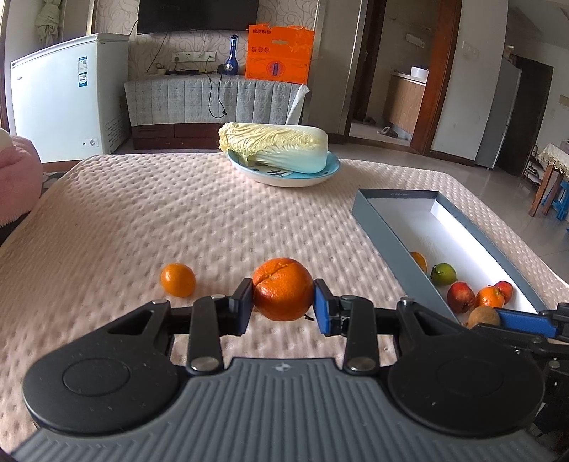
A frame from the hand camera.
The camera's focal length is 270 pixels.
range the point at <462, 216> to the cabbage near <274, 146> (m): 0.332
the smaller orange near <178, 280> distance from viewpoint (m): 0.221
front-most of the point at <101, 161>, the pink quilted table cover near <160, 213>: pink quilted table cover near <160, 213>
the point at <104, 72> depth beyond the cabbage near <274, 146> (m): 0.741
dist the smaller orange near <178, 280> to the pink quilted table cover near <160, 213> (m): 0.146
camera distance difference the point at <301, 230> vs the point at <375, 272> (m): 0.051
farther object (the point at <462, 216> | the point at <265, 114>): point at <265, 114>
